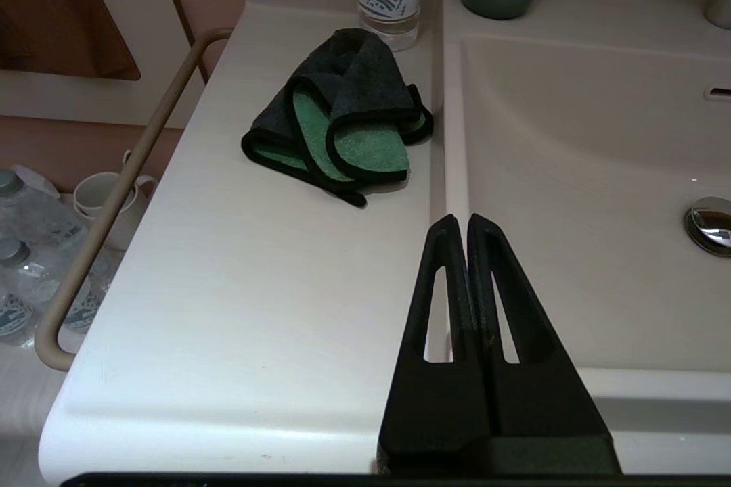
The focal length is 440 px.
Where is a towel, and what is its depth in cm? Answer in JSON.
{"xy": [334, 129], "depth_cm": 33.7}
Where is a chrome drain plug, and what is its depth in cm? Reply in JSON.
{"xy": [719, 224], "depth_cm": 43.6}
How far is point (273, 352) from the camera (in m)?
0.279
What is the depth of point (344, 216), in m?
0.345
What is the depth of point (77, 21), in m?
0.492
